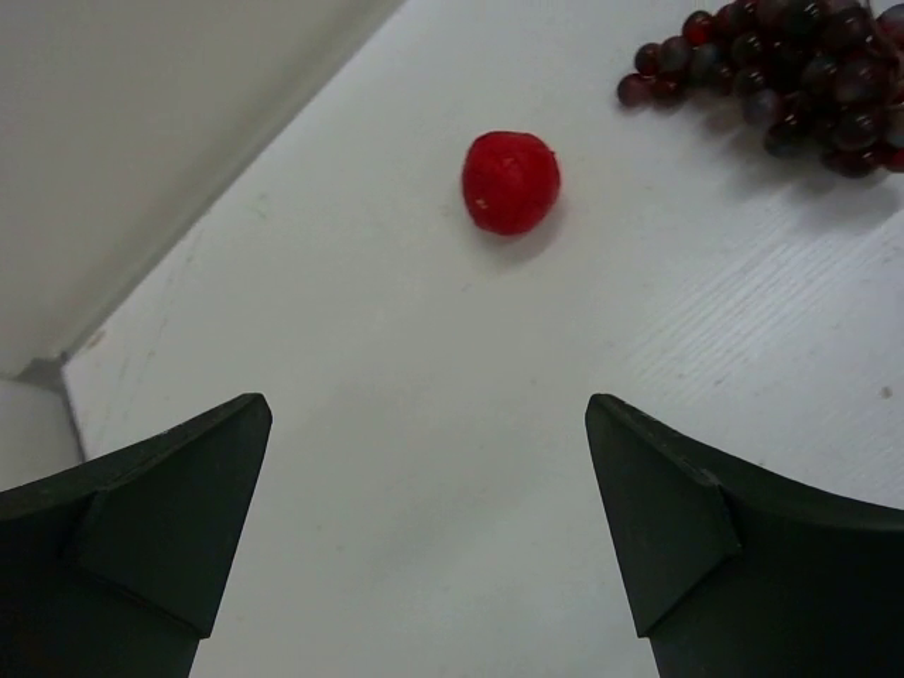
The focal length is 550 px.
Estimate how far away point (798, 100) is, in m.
0.295
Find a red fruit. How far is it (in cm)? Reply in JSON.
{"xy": [510, 175], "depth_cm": 33.9}
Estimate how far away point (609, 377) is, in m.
0.344
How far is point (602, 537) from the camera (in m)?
0.324
